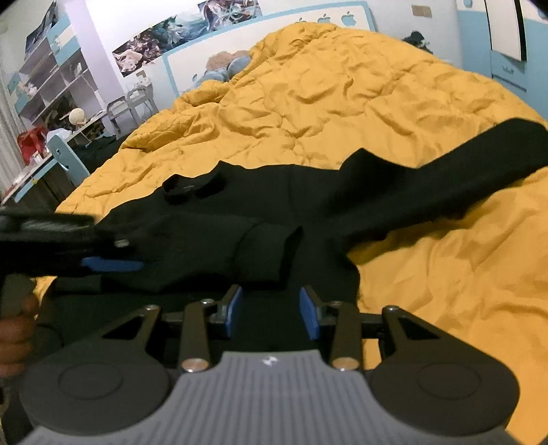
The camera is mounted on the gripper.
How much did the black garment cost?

Can't tell from the photo.

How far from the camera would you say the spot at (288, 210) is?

0.332 meters

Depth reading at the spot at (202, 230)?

0.305 meters

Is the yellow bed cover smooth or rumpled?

The yellow bed cover is rumpled.

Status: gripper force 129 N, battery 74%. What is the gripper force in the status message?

129 N

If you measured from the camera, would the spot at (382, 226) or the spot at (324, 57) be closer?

the spot at (382, 226)

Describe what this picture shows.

A black long-sleeved garment lies on a bed with a rumpled yellow-orange cover, with dark gripper parts in the foreground and a desk and shelves in the background.

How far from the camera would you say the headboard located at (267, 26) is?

1.378 meters

